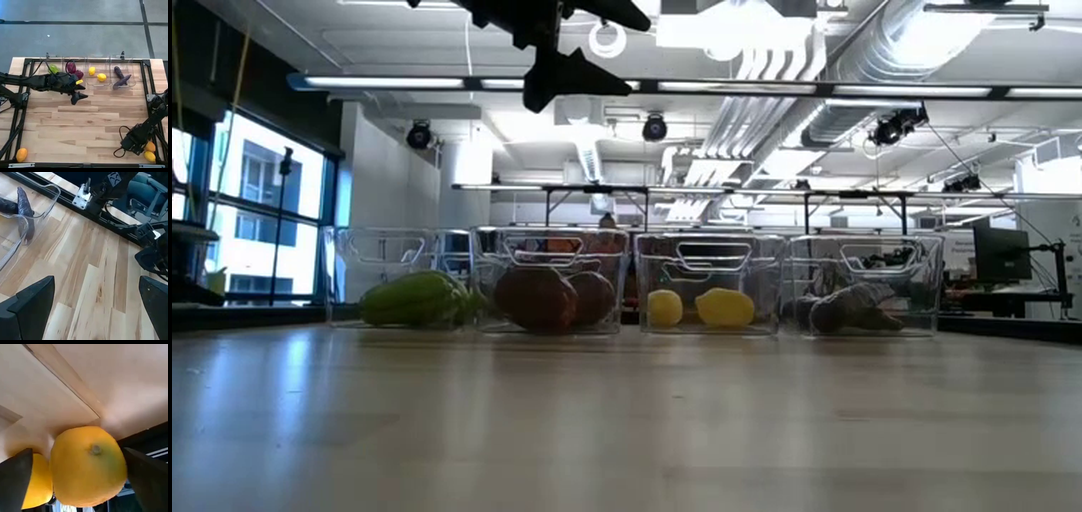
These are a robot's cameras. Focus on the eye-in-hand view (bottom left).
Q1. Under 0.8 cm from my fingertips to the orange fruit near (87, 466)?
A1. No.

